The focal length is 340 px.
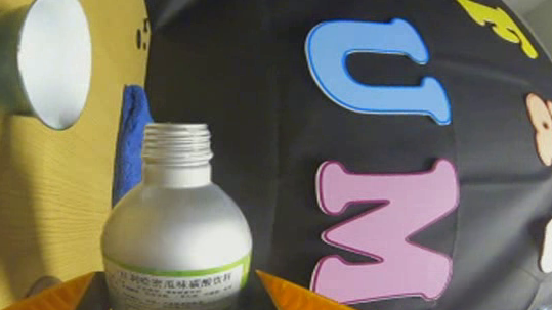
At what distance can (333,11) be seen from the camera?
707 millimetres

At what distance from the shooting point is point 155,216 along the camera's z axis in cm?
10.9

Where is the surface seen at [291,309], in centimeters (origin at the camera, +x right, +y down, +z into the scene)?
(0.9, 6.2, 11.1)

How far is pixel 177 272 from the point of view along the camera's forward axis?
104 millimetres

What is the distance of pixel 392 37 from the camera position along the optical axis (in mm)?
702

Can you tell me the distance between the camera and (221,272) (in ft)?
0.37

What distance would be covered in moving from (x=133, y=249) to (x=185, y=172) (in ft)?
0.12

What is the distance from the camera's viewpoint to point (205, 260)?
108 mm

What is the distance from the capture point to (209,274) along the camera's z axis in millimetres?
109

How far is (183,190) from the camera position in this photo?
0.385ft

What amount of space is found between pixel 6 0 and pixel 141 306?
0.589ft

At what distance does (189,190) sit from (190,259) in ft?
0.09

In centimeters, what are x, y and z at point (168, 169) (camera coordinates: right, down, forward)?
(-3.8, 0.5, 11.5)

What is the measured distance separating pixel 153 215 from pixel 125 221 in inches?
0.44

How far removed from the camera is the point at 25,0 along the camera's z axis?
0.435ft

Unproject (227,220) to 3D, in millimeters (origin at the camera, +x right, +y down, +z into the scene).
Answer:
(-17, 27, 121)

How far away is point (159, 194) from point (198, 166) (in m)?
0.02

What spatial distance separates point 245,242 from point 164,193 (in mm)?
38
